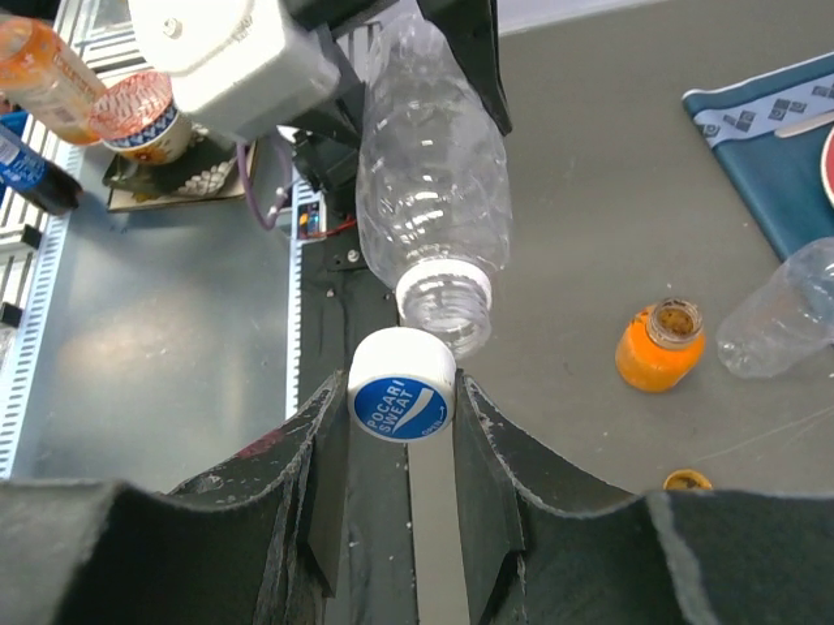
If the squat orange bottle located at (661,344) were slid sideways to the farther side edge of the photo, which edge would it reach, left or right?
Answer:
left
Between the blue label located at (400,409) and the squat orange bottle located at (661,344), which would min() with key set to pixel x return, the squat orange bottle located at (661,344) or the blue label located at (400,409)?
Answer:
the blue label
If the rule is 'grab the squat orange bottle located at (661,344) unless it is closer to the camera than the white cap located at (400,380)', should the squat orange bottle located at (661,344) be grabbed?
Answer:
yes
